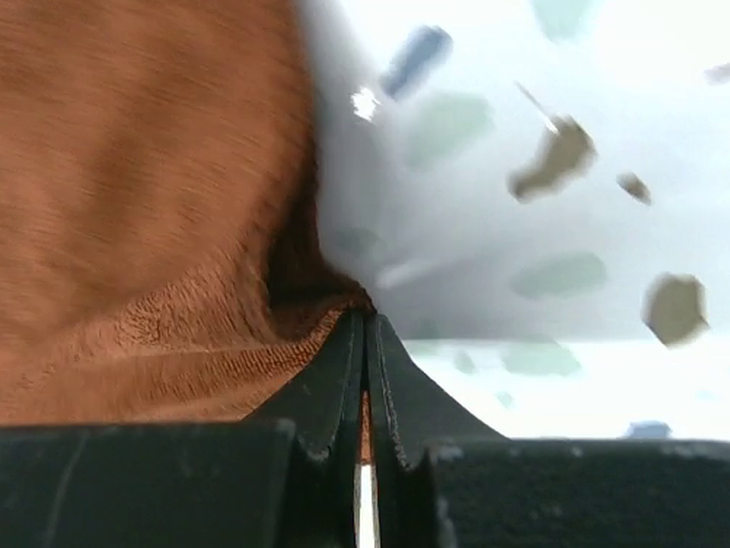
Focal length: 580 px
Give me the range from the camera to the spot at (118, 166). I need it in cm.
~13.1 cm
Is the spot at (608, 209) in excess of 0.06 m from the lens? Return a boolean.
true
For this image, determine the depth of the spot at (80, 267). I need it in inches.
~6.2 in
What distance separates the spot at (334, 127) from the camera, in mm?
~120 mm
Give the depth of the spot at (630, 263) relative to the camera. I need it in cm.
~12.4 cm
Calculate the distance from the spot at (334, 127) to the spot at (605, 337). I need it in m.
~0.081 m
